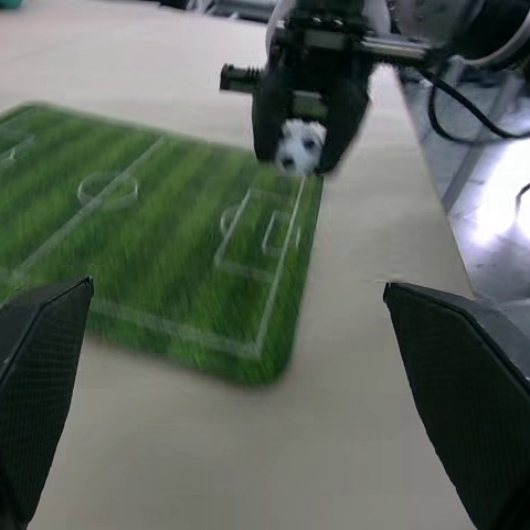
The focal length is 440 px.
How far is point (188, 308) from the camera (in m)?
0.181
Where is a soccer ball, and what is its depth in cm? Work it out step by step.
Location: (299, 149)
Opposite edges: (278, 144), (319, 154)
Apparent size = sqrt((319 - 278)^2 + (154 - 144)^2) = 42 px
Physical size: about 1.9 cm
Distance from the camera = focal length * physical size / apparent size = 440 * 1.9 / 42 = 19.9 cm
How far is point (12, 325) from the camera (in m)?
0.071
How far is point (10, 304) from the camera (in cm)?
7.8
